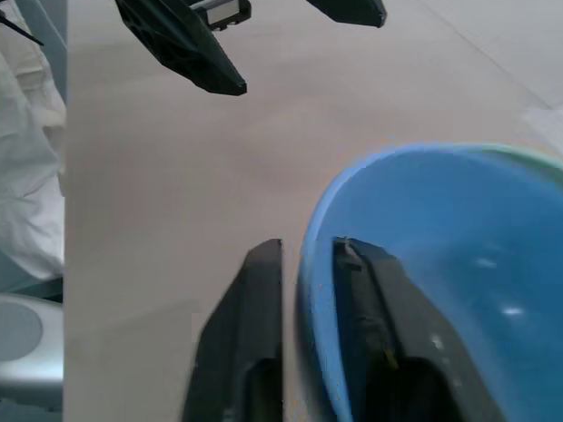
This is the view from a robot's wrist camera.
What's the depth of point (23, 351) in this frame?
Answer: 33.2 cm.
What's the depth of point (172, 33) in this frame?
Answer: 13.7 cm.
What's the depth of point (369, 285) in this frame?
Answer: 7.1 cm.
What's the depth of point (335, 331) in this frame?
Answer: 7.7 cm.
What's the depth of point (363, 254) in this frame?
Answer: 7.8 cm.
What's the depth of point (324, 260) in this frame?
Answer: 9.0 cm.
